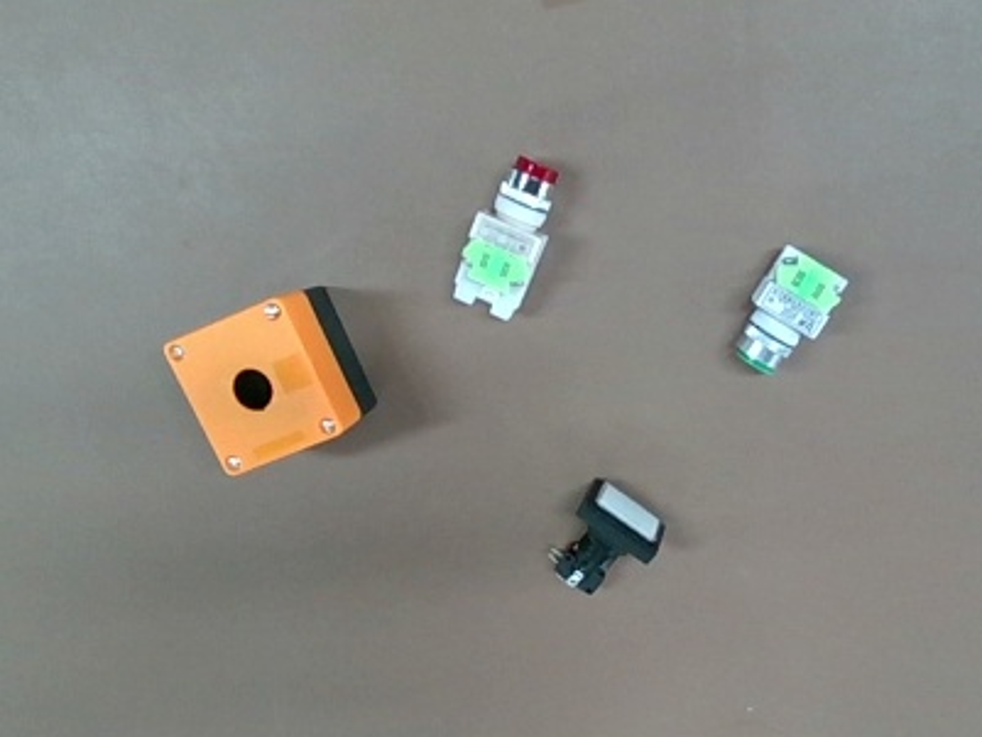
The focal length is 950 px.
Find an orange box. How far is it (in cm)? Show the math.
Position in the image: (275, 383)
Endpoints: (197, 413), (350, 348)
Span in the image = √((350 − 197)² + (413 − 348)²) = 166 px
Actual span ≈ 8.7 cm
Depth = focal length × actual span / span in the image = 950 × 8.7 / 166 = 49.8 cm
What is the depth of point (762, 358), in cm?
50.5
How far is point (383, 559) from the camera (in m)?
0.579
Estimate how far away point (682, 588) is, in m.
0.571
